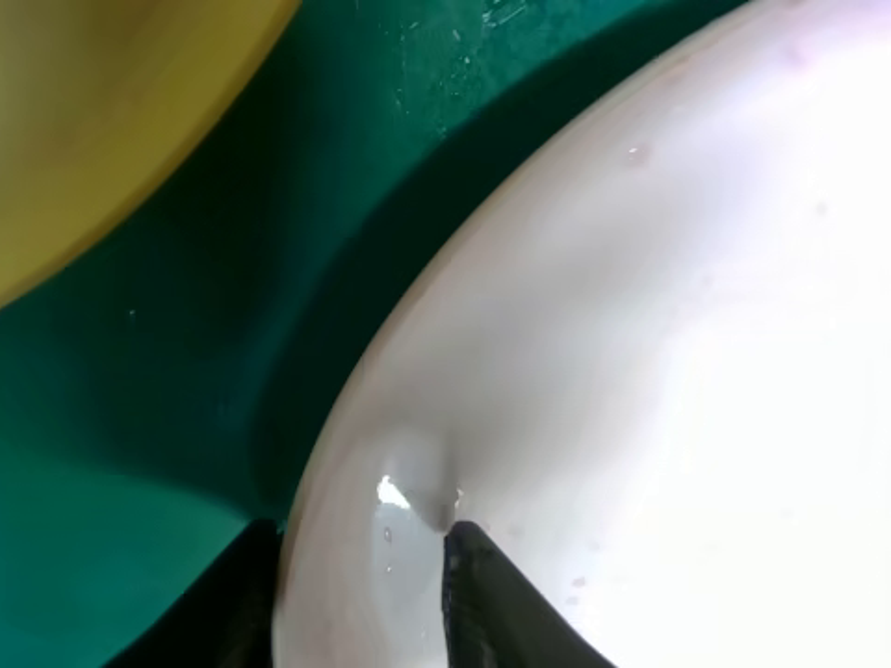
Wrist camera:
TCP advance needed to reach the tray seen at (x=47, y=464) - 0.005 m
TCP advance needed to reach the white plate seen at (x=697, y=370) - 0.010 m
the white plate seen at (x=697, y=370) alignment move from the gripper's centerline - Right by 0.052 m, then up by 0.027 m
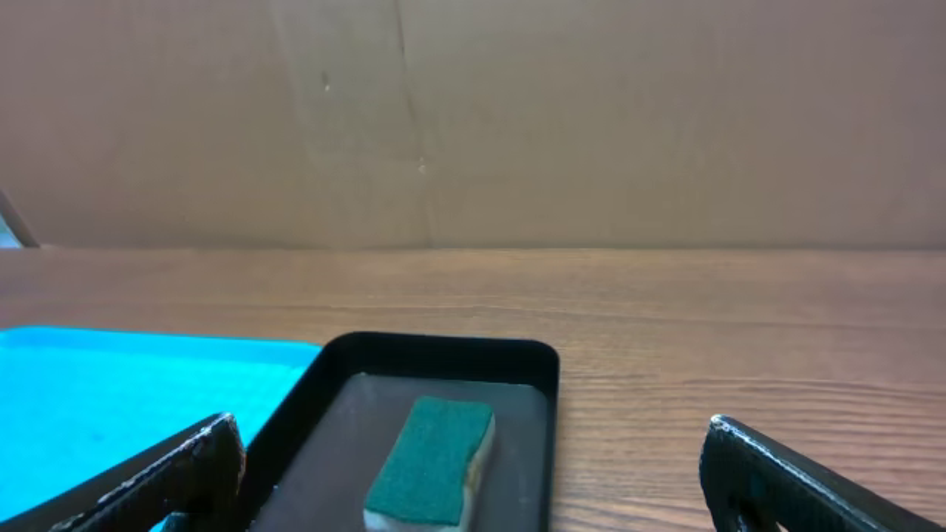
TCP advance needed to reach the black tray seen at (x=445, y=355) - 0.253 m
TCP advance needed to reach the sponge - 0.138 m
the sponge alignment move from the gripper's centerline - Left by 0.022 m, then down by 0.154 m
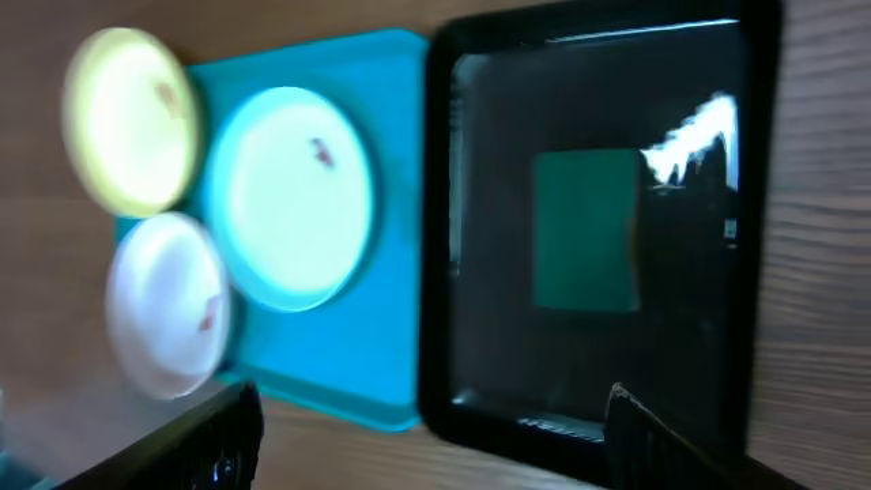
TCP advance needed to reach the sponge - 0.163 m
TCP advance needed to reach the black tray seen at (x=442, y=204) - 0.222 m
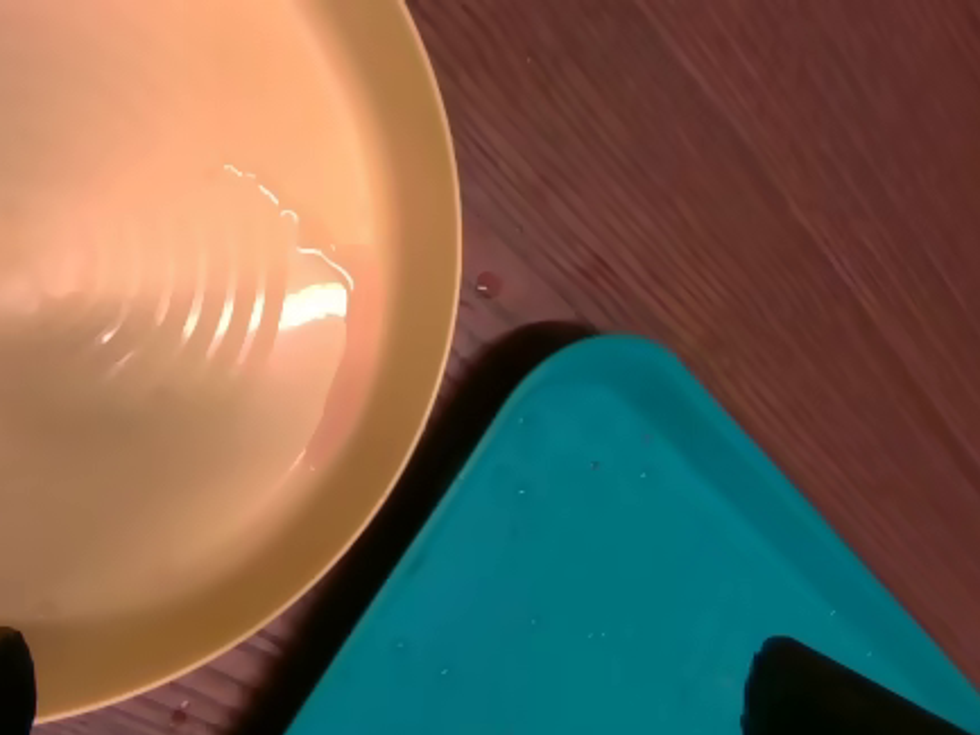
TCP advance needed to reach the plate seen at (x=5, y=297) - 0.079 m
